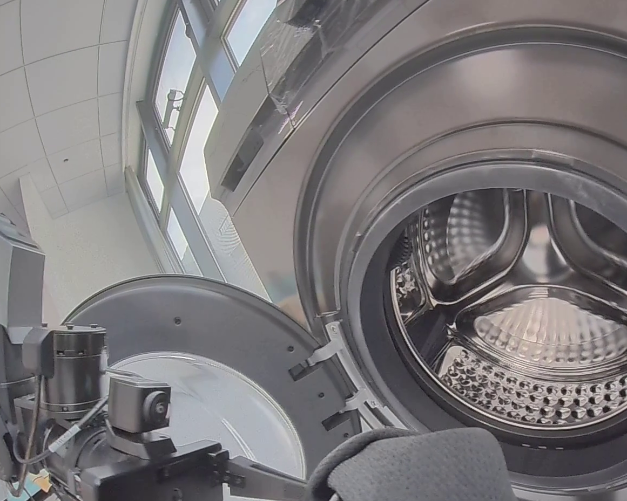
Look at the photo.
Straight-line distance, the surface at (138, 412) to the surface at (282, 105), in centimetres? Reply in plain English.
Measured in 3D, the distance from the surface at (138, 412) to the surface at (282, 105) is 26 centimetres.
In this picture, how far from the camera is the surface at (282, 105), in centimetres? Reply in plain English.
In this image, the depth of the surface at (282, 105) is roughly 25 centimetres.
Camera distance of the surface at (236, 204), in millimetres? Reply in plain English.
The surface at (236, 204) lies at roughly 384 millimetres from the camera.
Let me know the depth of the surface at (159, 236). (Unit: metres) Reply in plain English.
From where the picture was taken, the surface at (159, 236) is about 3.58 metres away.
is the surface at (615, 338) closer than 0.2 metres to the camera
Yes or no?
No
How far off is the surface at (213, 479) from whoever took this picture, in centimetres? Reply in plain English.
The camera sees the surface at (213, 479) at a depth of 16 centimetres.
